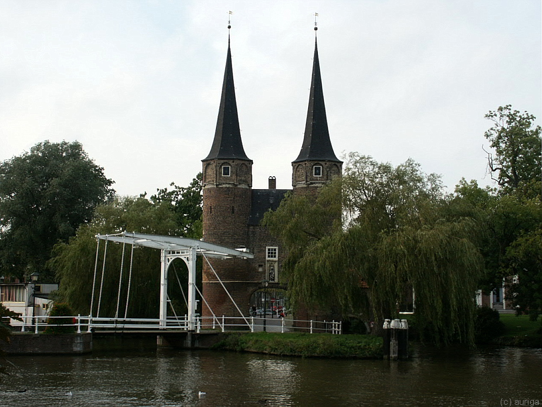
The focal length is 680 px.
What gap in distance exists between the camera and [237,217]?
34906mm

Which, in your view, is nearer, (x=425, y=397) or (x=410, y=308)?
(x=425, y=397)

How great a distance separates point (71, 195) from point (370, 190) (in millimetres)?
23599

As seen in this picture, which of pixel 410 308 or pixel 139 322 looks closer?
pixel 410 308

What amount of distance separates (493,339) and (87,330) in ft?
61.7

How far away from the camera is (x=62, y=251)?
35.7 m

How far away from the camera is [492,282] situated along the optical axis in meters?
31.8

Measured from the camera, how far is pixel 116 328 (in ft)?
86.2

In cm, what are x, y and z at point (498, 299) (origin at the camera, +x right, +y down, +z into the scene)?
(1889, 796, 5641)

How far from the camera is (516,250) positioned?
98.4 feet

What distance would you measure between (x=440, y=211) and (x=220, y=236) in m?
12.9

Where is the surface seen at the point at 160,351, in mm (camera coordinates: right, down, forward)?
(-4526, 6065, 27967)

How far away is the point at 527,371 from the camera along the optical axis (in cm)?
2078

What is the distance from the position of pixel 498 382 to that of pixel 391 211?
28.0 ft

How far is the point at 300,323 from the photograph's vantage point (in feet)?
113

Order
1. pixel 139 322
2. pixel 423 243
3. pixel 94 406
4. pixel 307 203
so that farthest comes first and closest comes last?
pixel 139 322 > pixel 307 203 > pixel 423 243 > pixel 94 406

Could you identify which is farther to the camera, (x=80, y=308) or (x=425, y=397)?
(x=80, y=308)

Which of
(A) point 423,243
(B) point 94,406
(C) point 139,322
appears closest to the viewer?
(B) point 94,406

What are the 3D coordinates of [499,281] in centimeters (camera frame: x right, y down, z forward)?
(1056, 361, 3147)

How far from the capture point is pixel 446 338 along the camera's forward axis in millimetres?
23471

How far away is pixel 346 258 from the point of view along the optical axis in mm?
23985

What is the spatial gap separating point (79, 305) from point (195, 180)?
2608 centimetres

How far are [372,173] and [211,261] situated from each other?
11.7m
